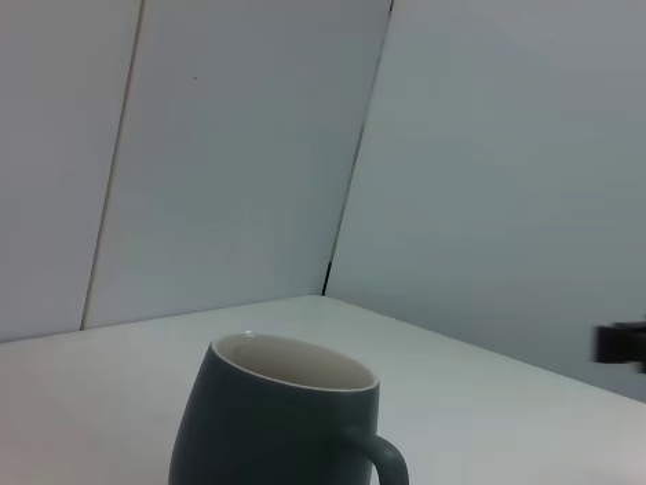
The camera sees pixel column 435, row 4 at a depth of 96.7 centimetres.
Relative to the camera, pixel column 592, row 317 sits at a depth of 94.5 centimetres.
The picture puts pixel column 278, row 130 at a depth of 81.0 centimetres.
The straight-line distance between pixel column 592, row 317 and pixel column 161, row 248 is 50.3 centimetres.
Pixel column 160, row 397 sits 54.3 centimetres from the camera.
